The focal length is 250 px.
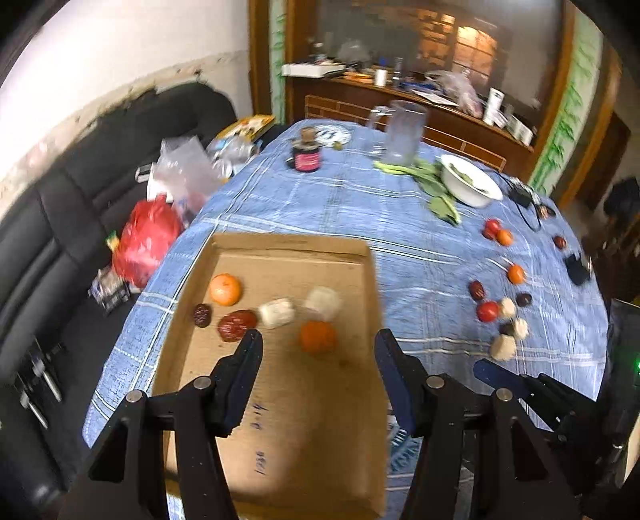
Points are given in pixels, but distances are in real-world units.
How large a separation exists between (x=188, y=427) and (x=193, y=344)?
21.1 centimetres

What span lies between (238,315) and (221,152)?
0.863 metres

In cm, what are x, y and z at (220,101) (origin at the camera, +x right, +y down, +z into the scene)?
(-50.8, -86.6, 97.6)

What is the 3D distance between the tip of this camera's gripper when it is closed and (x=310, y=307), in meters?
0.113

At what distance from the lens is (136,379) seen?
0.633 feet

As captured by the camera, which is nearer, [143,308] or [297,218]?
[143,308]

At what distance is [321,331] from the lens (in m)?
0.231

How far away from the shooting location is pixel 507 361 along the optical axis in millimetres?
237

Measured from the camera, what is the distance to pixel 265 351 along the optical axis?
237mm

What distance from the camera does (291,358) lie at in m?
0.236

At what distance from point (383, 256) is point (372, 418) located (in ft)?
0.694

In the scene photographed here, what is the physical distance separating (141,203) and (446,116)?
1102 millimetres

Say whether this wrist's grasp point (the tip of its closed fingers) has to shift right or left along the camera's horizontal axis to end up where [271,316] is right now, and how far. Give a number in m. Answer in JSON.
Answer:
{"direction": "left", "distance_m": 0.047}

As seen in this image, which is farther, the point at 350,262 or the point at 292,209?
the point at 292,209

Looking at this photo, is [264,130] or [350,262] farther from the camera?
[264,130]

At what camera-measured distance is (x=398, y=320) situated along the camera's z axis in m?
0.275

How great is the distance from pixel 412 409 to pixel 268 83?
1.612 m

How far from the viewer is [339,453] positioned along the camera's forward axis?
179mm

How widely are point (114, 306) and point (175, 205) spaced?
39.1 cm

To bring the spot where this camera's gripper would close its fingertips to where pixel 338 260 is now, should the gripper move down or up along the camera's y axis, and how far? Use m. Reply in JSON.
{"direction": "up", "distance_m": 0.046}

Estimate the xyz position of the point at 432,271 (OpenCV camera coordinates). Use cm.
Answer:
(15.8, 0.3, 31.9)

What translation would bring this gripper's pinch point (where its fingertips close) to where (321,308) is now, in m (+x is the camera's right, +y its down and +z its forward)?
(0.002, 0.004, 0.113)

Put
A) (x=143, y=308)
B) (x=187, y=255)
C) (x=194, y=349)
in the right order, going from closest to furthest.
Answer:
(x=194, y=349)
(x=143, y=308)
(x=187, y=255)

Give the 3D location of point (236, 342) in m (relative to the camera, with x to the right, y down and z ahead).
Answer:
(-0.086, 0.076, 0.240)

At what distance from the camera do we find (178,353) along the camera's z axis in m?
0.214

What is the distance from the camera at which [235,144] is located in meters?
0.876

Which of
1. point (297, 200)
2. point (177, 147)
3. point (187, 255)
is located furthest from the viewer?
point (177, 147)
